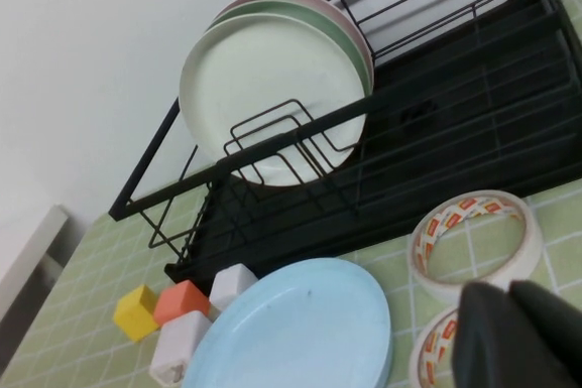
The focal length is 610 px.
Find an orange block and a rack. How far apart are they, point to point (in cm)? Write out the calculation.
Orange block: pixel (180, 299), depth ≈ 56.6 cm
Rack: pixel (473, 108), depth ≈ 55.6 cm
Gap in the image plane ≈ 32.0 cm
Depth gap = 56.6 - 55.6 = 1.0 cm
Total distance = √(gap in the image plane² + depth gap²) = √(32.0² + 1.0²) = 32.0 cm
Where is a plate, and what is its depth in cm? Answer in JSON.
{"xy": [310, 330], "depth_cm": 48.6}
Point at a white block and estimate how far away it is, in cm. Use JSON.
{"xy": [182, 335], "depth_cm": 53.3}
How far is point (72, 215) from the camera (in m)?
1.047
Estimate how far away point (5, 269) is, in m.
0.924
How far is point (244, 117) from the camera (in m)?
0.632
